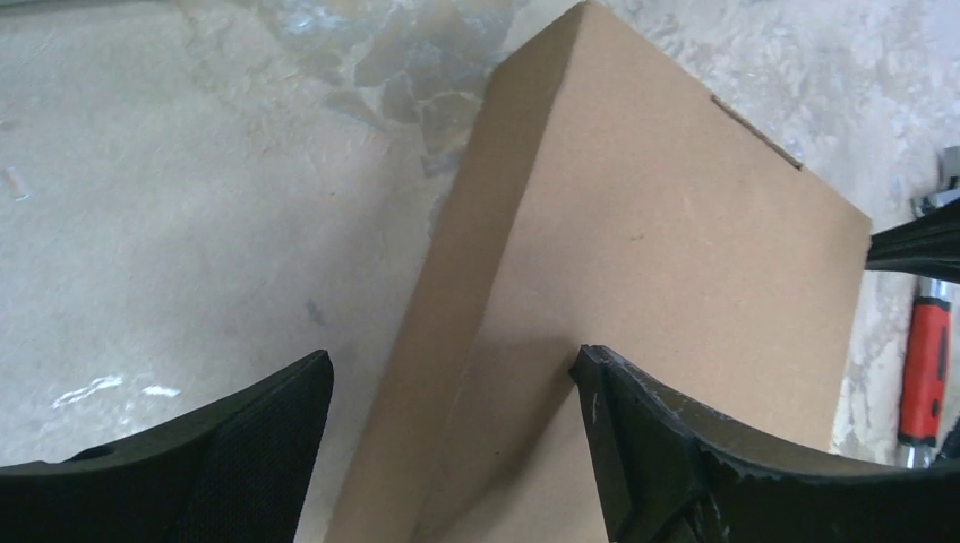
- forward fingertip travel left to the cardboard located at column 637, row 236: 4 cm
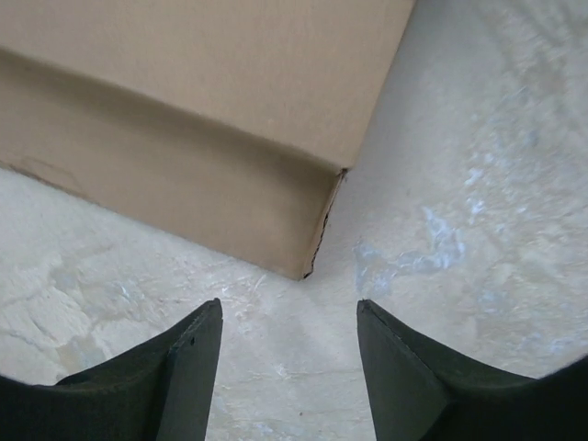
- forward fingertip travel left to the cardboard located at column 180, row 107: 4 cm
